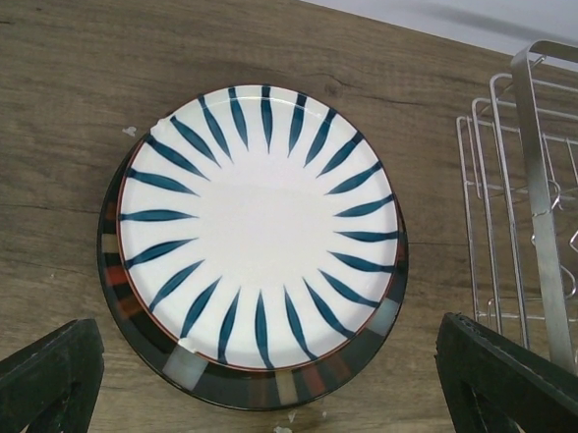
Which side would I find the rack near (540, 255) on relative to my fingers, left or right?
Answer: Right.
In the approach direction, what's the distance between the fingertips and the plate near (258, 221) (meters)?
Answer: Approximately 0.175 m.
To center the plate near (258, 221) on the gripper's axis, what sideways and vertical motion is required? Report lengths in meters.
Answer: Left: 0.008 m, then down: 0.059 m.
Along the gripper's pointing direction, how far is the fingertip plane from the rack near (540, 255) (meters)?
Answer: Approximately 0.127 m.
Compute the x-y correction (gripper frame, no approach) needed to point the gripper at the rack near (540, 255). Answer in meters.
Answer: Right: 0.167 m, then down: 0.058 m.
